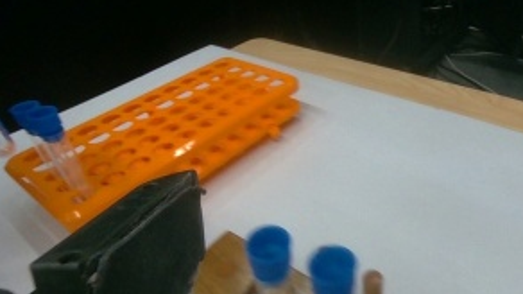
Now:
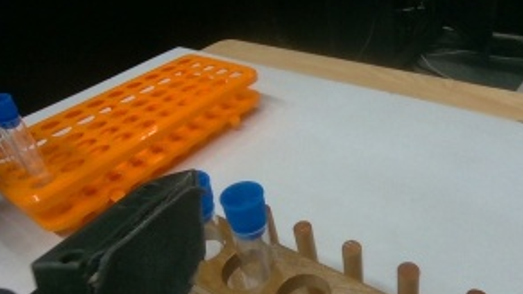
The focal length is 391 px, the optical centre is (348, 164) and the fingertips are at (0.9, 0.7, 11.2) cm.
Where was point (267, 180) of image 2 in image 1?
[305, 198]
